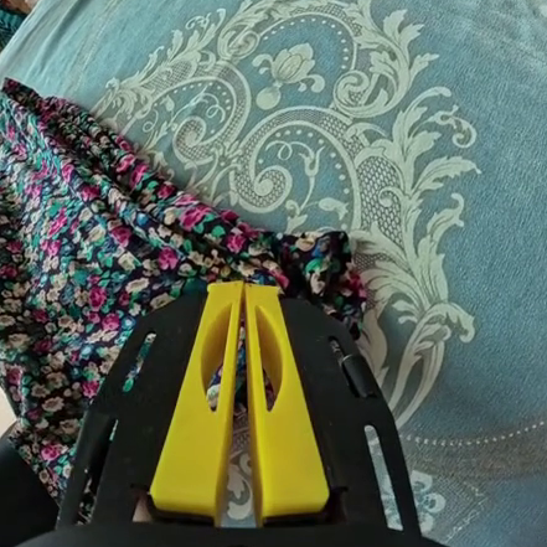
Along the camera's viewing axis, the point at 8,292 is 256 millimetres out.
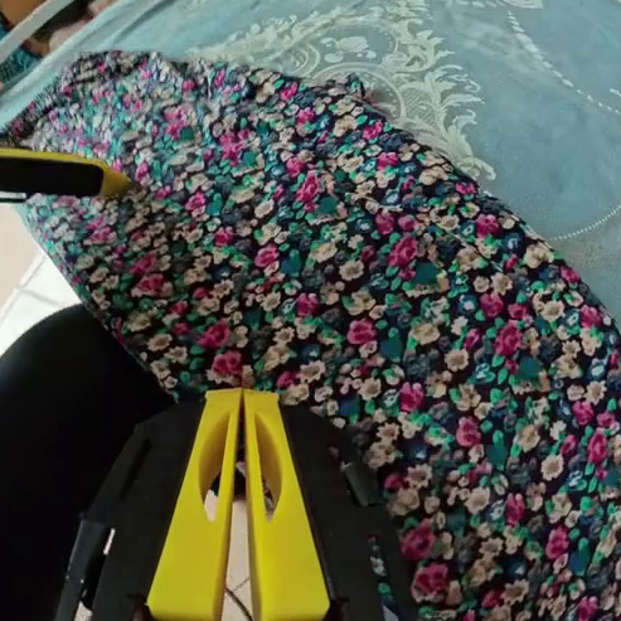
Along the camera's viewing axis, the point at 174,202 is 286 millimetres out.
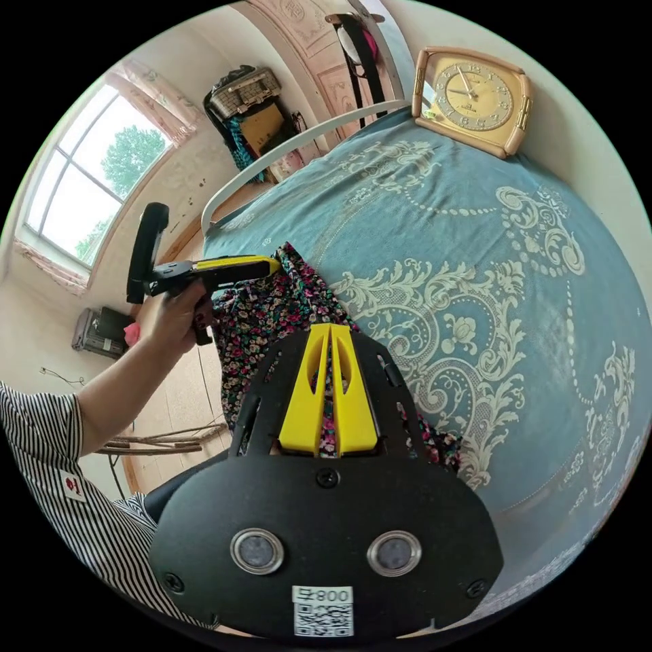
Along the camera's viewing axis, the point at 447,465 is 175 millimetres out.
